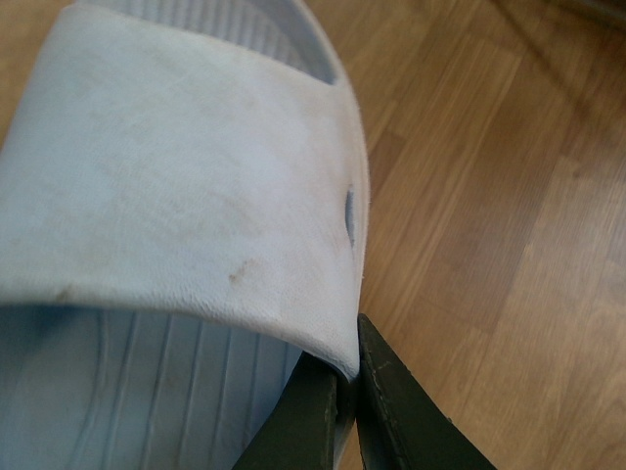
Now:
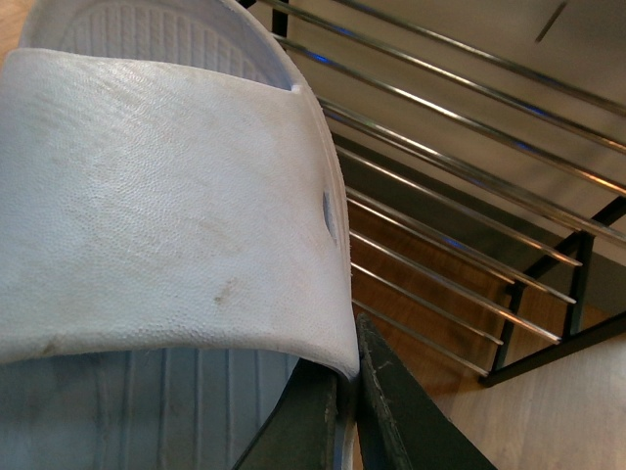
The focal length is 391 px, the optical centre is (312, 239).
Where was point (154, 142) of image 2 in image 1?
moved
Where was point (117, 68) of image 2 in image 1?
moved
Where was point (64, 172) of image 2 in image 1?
moved
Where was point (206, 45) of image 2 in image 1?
moved
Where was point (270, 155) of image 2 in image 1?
moved
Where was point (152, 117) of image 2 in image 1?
moved
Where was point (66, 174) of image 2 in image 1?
moved
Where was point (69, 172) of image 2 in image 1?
moved
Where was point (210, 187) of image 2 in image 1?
moved
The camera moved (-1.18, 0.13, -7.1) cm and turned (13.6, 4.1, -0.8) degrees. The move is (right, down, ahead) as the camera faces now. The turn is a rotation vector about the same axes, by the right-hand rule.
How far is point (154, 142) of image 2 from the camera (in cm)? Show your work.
In image 1: it moved, so can't triangulate
Depth ~ 7.0 cm
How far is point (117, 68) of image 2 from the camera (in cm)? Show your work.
In image 1: it moved, so can't triangulate
Depth ~ 7.3 cm
